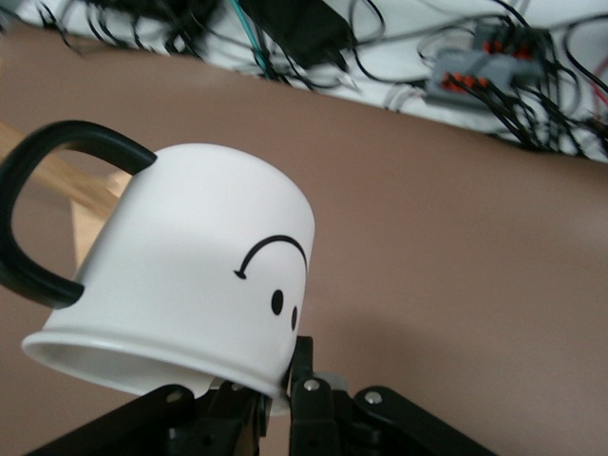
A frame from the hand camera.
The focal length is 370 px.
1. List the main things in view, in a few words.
mug, gripper, cables, grey connectors, brown surface
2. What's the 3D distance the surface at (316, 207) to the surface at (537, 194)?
Approximately 255 millimeters.
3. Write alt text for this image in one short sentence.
A black gripper at the rim of an upside-down white mug with a smiley face, with tangled cables behind.
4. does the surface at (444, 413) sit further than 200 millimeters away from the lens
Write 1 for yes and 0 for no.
1
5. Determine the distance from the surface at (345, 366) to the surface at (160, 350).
323 millimeters or so.
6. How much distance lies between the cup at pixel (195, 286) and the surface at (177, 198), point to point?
Roughly 32 millimeters in a straight line.
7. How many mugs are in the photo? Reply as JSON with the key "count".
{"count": 1}
